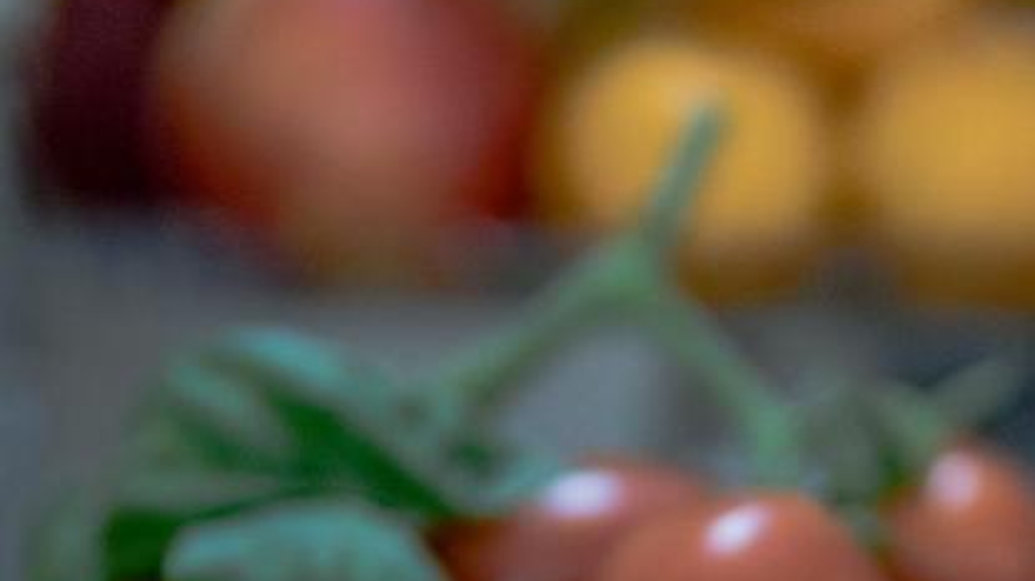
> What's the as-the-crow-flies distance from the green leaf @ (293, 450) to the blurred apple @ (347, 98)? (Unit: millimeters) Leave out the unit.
191
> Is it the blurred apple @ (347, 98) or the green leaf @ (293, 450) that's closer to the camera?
green leaf
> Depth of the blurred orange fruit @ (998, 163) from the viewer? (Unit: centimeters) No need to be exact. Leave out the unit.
77
